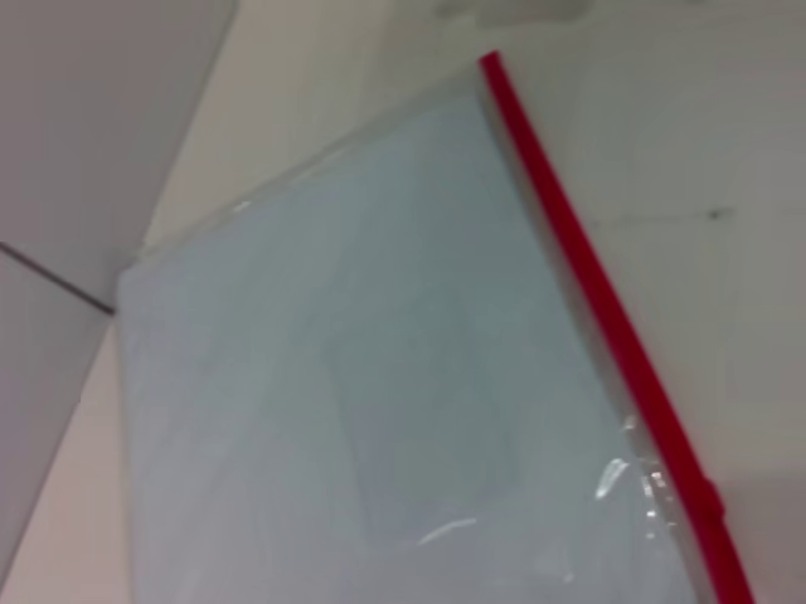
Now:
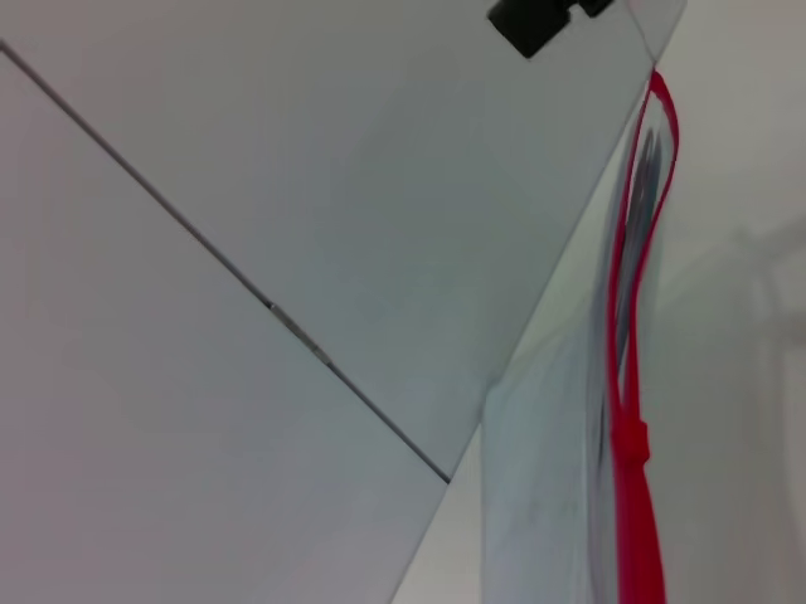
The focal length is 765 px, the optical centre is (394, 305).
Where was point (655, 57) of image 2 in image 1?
out of view
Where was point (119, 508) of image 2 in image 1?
out of view
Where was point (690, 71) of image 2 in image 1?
out of view
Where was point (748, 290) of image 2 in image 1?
[398, 71]
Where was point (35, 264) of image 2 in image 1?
out of view
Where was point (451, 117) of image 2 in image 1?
out of view
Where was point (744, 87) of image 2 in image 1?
out of view
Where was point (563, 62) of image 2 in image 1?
out of view
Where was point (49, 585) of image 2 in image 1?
out of view
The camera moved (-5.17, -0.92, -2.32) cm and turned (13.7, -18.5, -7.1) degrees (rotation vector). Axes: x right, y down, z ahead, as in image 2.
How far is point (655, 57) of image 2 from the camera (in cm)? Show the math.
In image 1: out of view, so can't triangulate
Depth by eye ≈ 65.9 cm
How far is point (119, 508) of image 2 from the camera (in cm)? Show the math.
In image 1: out of view, so can't triangulate
Depth by eye ≈ 32.5 cm
